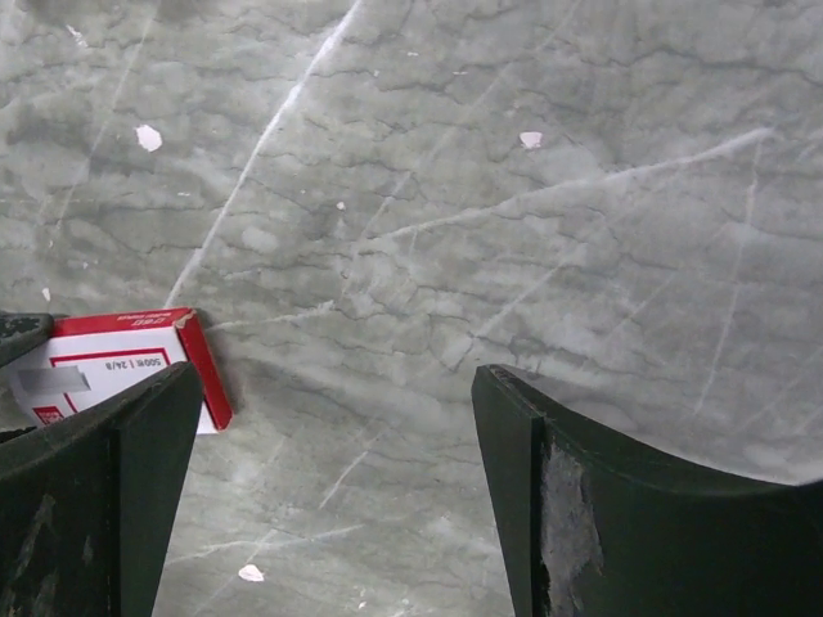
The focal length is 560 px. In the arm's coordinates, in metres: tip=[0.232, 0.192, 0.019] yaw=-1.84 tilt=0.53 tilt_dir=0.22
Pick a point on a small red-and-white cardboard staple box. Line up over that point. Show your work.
Small red-and-white cardboard staple box: at (106, 350)
Where the gripper would land: (348, 354)
Offset right in the image ≈ -0.072 m
Offset up in the image ≈ -0.002 m
Image right, in the arm's axes = (cos(yaw), sin(yaw)) = (cos(-1.84), sin(-1.84)) = (-0.266, -0.964)
Image up, in the arm's axes = (-sin(yaw), cos(yaw)) = (0.964, -0.266)
Move = offset right * image right + offset up * image up = -0.072 * (-0.266, -0.964) + (-0.002) * (0.964, -0.266) = (0.017, 0.070) m
New position = tip + move = (0.232, 0.192) + (0.017, 0.070) = (0.249, 0.262) m
Distance to move = sqrt(0.017^2 + 0.070^2) = 0.072 m
Lined up to begin with (within 0.02 m)? 0.072 >= 0.02, so no
